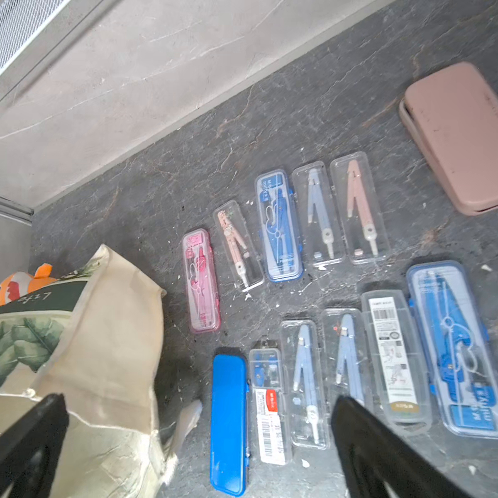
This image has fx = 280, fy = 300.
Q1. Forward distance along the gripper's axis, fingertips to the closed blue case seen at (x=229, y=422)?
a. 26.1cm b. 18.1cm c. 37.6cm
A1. b

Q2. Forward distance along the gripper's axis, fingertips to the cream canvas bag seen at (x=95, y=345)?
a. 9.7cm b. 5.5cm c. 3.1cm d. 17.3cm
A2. d

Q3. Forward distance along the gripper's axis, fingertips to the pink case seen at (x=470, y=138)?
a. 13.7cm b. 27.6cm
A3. b

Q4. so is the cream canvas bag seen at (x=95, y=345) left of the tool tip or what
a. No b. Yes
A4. b

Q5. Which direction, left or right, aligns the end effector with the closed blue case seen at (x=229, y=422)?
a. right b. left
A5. a

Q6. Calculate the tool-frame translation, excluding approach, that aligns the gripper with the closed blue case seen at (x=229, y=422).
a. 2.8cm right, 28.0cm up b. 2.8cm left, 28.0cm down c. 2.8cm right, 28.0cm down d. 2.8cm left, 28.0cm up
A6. c

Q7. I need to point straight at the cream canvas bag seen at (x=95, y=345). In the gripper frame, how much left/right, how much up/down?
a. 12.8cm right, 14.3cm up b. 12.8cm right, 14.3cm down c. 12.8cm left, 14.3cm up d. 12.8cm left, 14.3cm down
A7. d

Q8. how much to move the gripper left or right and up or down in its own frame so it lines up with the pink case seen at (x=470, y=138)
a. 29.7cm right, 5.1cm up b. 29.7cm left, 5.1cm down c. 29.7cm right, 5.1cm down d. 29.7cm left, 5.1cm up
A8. a

